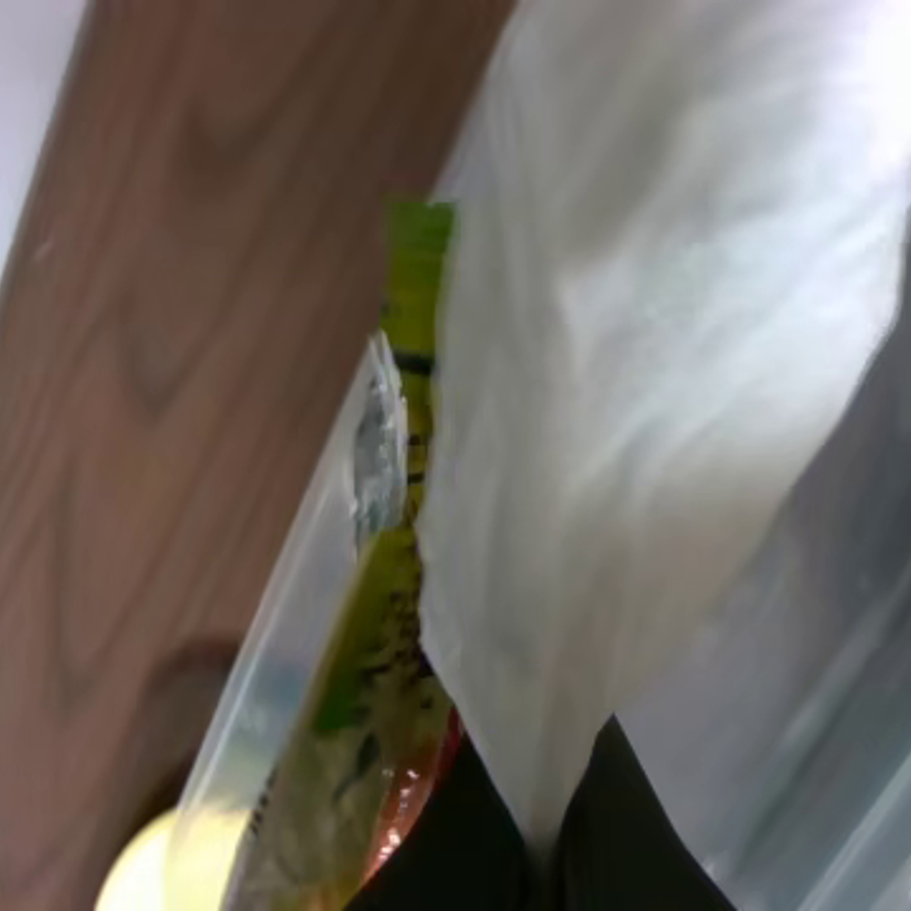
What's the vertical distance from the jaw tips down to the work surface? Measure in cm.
About 15.6cm
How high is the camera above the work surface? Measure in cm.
About 24.2cm
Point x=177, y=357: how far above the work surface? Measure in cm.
About 0.0cm
